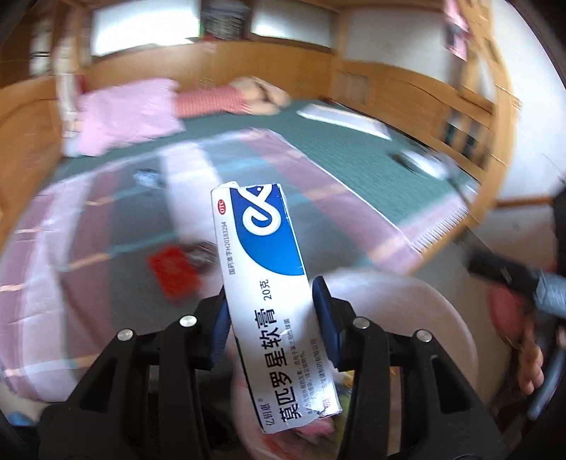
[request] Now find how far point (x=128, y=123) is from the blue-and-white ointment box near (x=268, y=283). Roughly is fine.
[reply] 965 mm
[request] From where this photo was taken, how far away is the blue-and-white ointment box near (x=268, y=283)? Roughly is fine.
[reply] 95 mm
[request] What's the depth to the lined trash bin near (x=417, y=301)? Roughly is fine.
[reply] 218 mm
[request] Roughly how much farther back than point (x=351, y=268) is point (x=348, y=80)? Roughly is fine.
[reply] 1033 mm
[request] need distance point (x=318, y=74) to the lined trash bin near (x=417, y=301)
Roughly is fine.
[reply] 1832 mm
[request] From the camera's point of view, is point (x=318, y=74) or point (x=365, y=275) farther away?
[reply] point (x=318, y=74)
